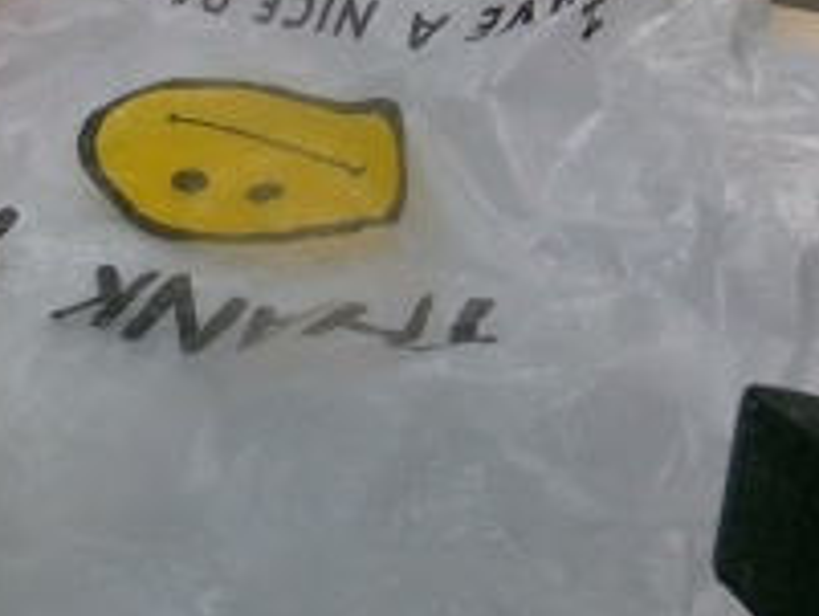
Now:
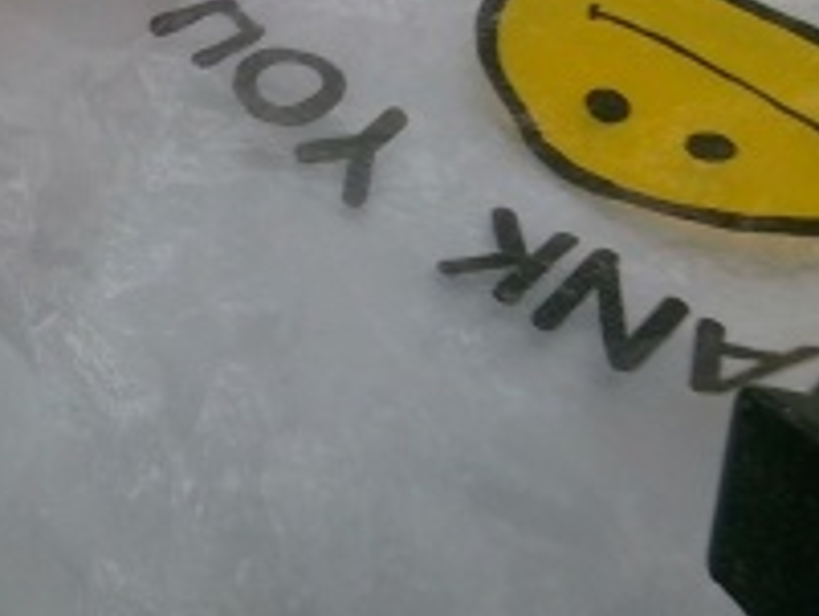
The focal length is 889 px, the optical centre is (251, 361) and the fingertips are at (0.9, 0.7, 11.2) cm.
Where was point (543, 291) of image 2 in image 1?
[131, 313]
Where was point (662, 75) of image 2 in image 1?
[228, 152]
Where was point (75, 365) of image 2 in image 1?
out of view
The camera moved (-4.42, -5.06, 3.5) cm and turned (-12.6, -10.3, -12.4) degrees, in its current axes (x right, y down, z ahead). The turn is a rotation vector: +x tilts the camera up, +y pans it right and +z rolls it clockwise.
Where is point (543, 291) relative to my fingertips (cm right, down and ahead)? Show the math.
Match in image 1: (131, 313)
Lens distortion: small
With the camera's turn undone = (131, 313) rotated by (12.6, 10.3, 12.4) degrees = (325, 105)
Parallax in x = 325 - 543 = -218 px
Pixels from centre = 325 - 251 = 74 px
Depth = (focal length × move right - pixels from centre × move ahead) / parallax = (889 × (-4.42) - 74 × 3.5) / (-218) = (-3929.38 - 259) / (-218) = -4188.38 / (-218) = 19.2 cm
Right of the camera = (x - centre x) × depth / focal length = (543 - 251) × 19.2 / 889 = 6.3 cm
Down from the camera = (y - centre y) × depth / focal length = (291 - 361) × 19.2 / 889 = -1.5 cm
Offset = (right, down, depth) - fingertips = (6.3, -1.5, 19.2) - (0.9, 0.7, 11.2) = (5.4, -2.2, 8.0) cm
Between the fingers? no
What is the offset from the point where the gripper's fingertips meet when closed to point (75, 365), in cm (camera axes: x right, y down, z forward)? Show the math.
Match in image 1: out of view, so can't triangulate
Depth by eye ≈ 18.8 cm
Right of the camera = (x - centre x) × depth / focal length = (75 - 251) × 18.8 / 889 = -3.7 cm
Down from the camera = (y - centre y) × depth / focal length = (365 - 361) × 18.8 / 889 = 0.1 cm
Offset = (right, down, depth) - fingertips = (-3.7, 0.1, 18.8) - (0.9, 0.7, 11.2) = (-4.6, -0.6, 7.6) cm
Between the fingers? no
